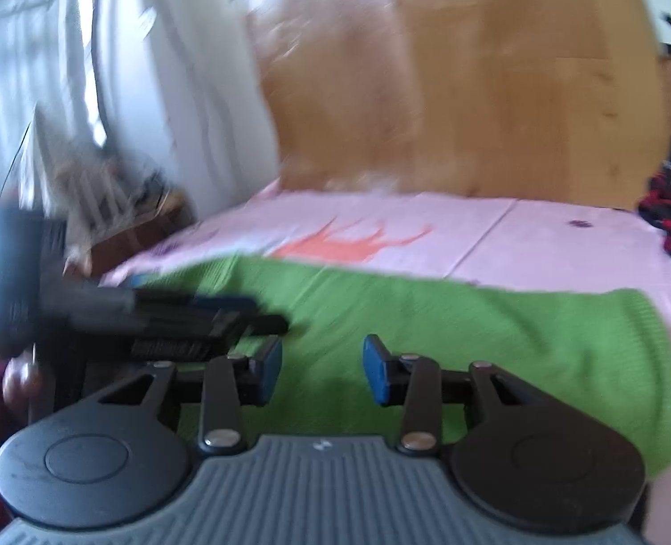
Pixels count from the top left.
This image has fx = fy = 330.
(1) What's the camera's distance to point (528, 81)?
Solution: 346mm
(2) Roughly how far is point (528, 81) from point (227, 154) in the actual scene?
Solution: 682mm
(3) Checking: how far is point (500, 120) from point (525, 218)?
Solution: 148mm
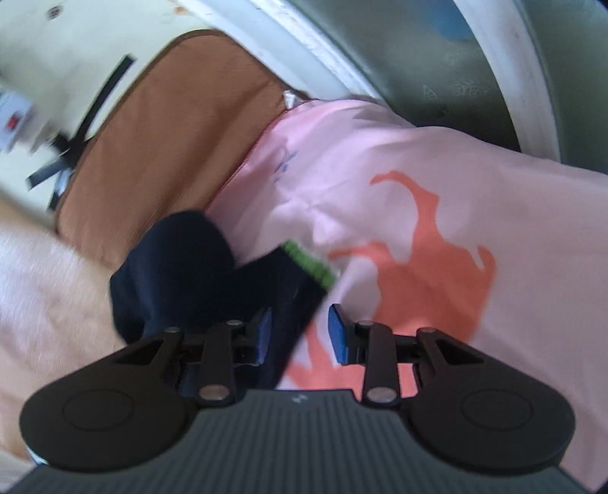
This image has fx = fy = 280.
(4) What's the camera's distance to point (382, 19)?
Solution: 209mm
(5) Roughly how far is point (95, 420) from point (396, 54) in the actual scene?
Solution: 355mm
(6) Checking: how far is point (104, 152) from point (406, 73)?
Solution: 375mm
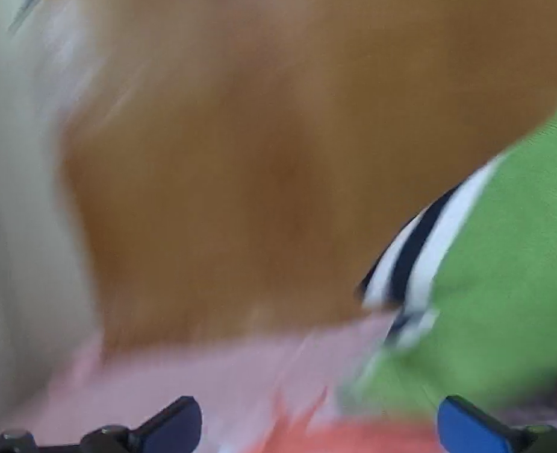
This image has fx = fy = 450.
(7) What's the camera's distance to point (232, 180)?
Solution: 601mm
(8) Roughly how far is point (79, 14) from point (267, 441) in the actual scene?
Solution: 691mm
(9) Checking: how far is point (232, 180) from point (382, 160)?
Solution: 198mm
